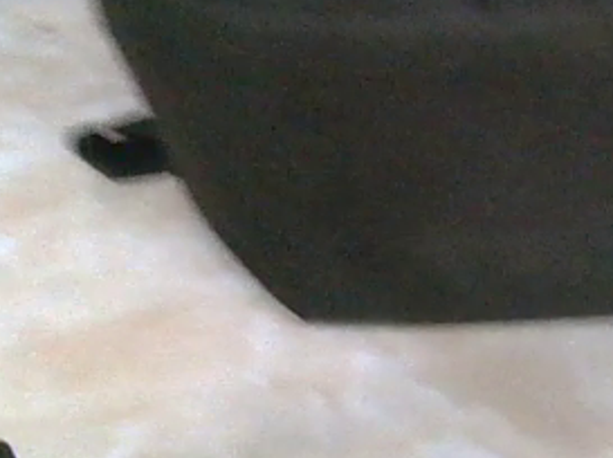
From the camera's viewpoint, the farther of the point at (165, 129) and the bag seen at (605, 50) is the point at (165, 129).
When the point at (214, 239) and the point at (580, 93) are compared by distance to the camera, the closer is the point at (580, 93).
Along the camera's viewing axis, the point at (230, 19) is 18.7 cm out.
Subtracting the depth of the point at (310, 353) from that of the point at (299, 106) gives -5.3 cm.
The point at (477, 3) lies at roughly 17.7 cm from the camera.
